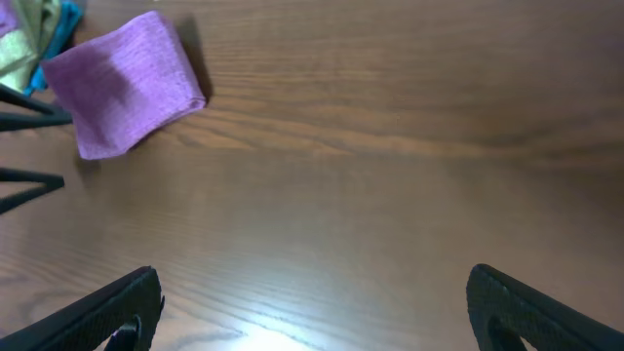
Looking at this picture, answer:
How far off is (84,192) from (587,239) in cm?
51.9

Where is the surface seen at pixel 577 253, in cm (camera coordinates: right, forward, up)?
(20.1, 23.5, -6.0)

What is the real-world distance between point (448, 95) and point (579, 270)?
6.74 inches

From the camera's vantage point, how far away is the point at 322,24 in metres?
0.346

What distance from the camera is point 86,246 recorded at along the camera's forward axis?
14.79 inches

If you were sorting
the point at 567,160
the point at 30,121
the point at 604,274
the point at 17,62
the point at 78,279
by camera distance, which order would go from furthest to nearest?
1. the point at 17,62
2. the point at 78,279
3. the point at 30,121
4. the point at 567,160
5. the point at 604,274

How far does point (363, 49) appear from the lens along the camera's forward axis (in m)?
0.325

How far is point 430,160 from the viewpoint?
28.1 centimetres

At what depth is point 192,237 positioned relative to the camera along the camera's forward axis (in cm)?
33.6

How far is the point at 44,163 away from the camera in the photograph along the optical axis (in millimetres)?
429

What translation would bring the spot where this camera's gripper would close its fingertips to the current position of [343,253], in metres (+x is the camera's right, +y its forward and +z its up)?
(0.031, 0.190, -0.037)

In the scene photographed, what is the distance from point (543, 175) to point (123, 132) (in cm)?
41.7

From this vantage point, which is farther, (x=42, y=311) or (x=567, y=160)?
(x=42, y=311)

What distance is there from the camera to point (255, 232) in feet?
1.034

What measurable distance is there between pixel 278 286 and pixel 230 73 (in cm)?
24.2

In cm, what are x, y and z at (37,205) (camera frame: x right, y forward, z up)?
(-36.1, 41.6, -4.1)

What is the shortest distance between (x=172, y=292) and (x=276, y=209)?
142 millimetres

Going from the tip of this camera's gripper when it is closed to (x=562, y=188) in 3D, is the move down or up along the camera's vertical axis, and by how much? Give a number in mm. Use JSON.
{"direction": "up", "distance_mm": 23}

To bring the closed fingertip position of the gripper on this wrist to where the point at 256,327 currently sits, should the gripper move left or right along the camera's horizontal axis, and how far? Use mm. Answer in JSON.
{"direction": "left", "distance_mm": 48}

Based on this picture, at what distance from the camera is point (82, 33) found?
0.467 m

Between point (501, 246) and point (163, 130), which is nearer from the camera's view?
point (501, 246)

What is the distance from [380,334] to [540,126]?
21.9 cm

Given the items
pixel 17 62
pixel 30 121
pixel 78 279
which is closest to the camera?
pixel 30 121

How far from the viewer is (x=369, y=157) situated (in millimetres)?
298

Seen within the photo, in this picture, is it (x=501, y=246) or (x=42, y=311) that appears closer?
(x=501, y=246)

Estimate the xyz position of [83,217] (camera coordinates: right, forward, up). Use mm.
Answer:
(-279, 387, -54)

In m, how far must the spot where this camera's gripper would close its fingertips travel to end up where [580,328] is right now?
0.063
